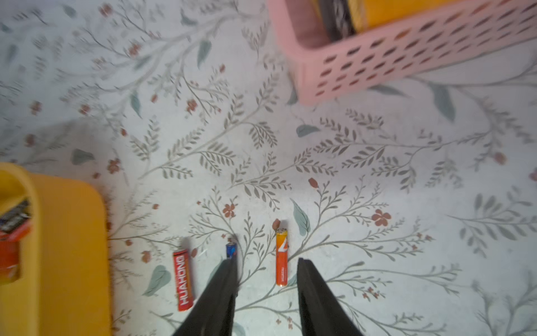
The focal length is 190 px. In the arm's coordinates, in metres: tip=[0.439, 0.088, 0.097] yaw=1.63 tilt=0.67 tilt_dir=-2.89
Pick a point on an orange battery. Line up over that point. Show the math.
Orange battery: pixel (281, 258)
Going straight down, the gripper lands at: (279, 242)
Error right in the image ~ 0.001 m
Error up in the image ~ -0.012 m
Image right, in the arm's axes = (cos(yaw), sin(yaw)) = (cos(1.63), sin(1.63)) = (-0.059, 0.998)
Image up, in the arm's axes = (-sin(yaw), cos(yaw)) = (-0.998, -0.059)
Move = error right * image right + error up * image up = 0.001 * (-0.059, 0.998) + (-0.012) * (-0.998, -0.059) = (0.012, 0.002) m
Goal = tip + move = (0.439, 0.088) + (0.012, 0.002) = (0.451, 0.090) m
Distance to move = sqrt(0.012**2 + 0.002**2) = 0.012 m
Already lined up (within 0.02 m)? 0.012 < 0.02, so yes
